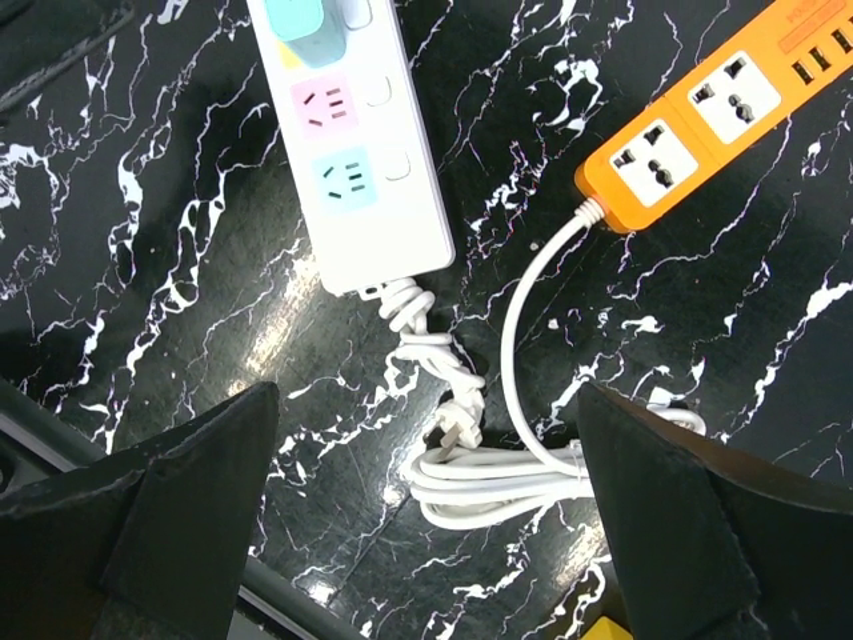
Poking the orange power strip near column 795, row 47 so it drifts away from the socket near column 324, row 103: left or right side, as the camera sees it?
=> left
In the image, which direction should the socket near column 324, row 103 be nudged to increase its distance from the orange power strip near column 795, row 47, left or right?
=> left
